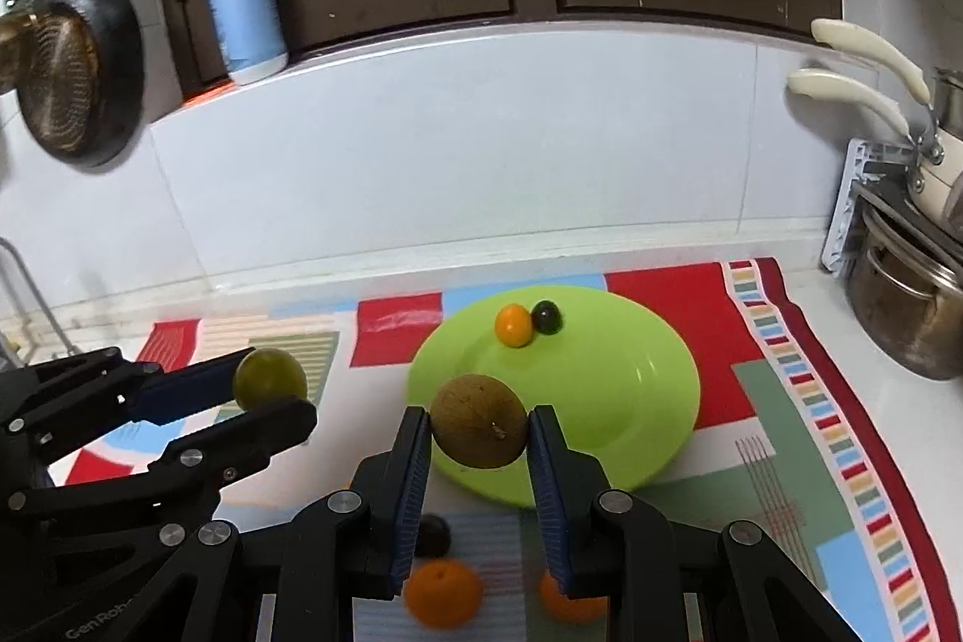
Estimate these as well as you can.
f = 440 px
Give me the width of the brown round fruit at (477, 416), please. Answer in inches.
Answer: 1 in.
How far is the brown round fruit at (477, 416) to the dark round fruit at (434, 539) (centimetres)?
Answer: 16 cm.
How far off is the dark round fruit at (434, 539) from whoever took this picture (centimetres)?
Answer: 22 cm.
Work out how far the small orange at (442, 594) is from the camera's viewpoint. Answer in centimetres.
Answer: 19 cm.
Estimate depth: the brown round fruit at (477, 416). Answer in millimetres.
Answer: 112 mm.
